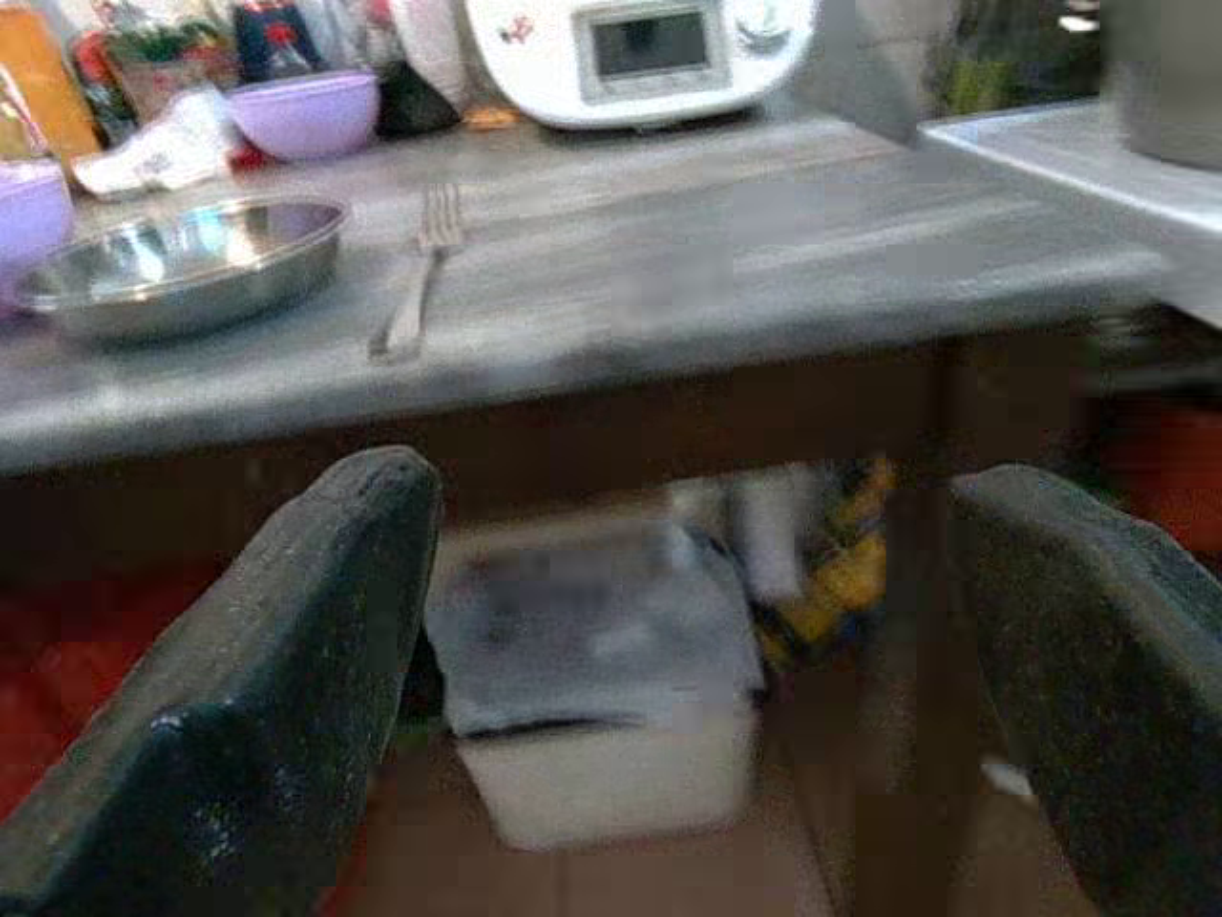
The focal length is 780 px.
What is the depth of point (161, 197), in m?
0.679
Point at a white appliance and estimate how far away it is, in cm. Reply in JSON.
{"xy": [575, 62], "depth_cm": 62.0}
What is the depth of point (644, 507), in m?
0.961
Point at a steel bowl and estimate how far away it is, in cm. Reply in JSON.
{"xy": [176, 258], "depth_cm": 41.2}
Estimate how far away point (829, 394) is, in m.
0.317
